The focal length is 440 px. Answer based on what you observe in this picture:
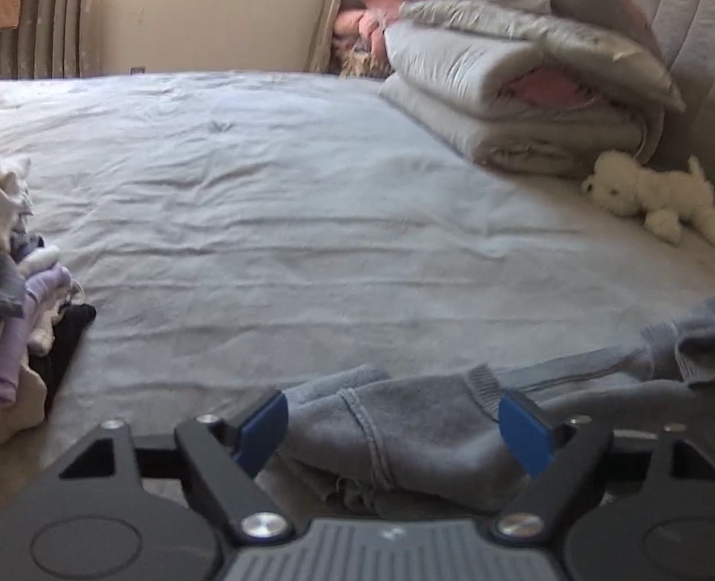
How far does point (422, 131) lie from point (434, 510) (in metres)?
0.843

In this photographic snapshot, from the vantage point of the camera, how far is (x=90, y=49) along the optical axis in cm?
172.9

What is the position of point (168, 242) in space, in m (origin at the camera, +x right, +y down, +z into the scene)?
(-0.190, -0.048, 0.411)

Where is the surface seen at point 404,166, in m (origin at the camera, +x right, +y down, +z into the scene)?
(0.074, -0.198, 0.680)

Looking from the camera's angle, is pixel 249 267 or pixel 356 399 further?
pixel 249 267

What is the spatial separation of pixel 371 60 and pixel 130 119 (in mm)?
1251

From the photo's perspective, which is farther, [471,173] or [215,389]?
[471,173]

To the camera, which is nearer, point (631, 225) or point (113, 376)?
point (113, 376)

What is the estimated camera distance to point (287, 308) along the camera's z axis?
352 millimetres

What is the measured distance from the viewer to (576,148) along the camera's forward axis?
76.3cm

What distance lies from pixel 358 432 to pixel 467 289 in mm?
240

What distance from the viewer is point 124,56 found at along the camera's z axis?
186.5 cm

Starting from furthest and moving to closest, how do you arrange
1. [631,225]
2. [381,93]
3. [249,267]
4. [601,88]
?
[381,93], [601,88], [631,225], [249,267]

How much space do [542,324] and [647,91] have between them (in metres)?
0.660

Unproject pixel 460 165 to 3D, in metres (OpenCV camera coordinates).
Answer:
(0.177, -0.218, 0.730)

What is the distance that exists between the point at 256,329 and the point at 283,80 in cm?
114.2

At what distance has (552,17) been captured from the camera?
0.682 m

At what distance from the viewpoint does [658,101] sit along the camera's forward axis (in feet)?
2.345

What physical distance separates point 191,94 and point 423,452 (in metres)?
1.057

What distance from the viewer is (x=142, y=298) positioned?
1.094 feet

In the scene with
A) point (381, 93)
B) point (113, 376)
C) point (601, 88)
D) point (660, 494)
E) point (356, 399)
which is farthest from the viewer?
point (381, 93)

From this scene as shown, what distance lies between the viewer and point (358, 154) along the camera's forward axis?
70.2cm

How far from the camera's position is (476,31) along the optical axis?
80.4 centimetres
